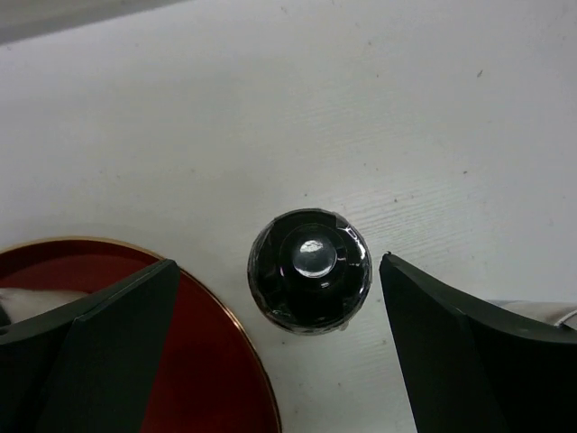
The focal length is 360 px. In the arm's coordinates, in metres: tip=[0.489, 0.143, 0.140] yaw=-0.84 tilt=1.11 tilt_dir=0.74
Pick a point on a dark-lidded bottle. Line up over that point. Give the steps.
Dark-lidded bottle: at (309, 271)
Spot straight below the gripper: (278, 265)
Offset right in the picture ≈ 0.014 m
Offset up in the picture ≈ -0.003 m
Picture right, in the arm's axes = (cos(yaw), sin(yaw)) = (cos(-0.84), sin(-0.84)) = (0.667, -0.745)
Picture up, in the arm's axes = (-sin(yaw), cos(yaw)) = (0.745, 0.667)
Move = offset right × picture right + offset up × picture up = 0.014 × (0.667, -0.745) + (-0.003) × (0.745, 0.667) = (0.007, -0.012) m
Target = tip + move = (0.489, 0.143) + (0.007, -0.012) = (0.496, 0.131) m
Length of the move = √(0.007² + (-0.012)²) = 0.014 m
Lined up before the move (within 0.02 m)? 0.014 < 0.02, so yes
